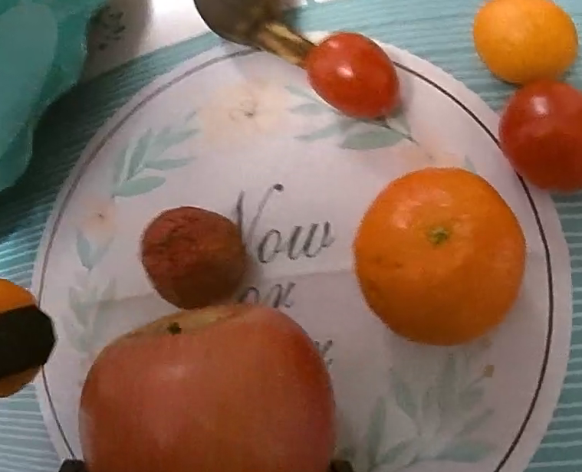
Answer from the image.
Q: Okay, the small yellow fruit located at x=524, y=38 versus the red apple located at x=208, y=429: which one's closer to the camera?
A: red apple
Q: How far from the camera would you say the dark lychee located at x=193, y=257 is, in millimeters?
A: 134
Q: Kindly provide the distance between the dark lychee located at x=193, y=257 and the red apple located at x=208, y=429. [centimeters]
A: 6.1
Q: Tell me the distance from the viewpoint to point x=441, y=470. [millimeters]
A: 121
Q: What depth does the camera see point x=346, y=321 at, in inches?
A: 5.5
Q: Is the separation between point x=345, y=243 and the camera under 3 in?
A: no
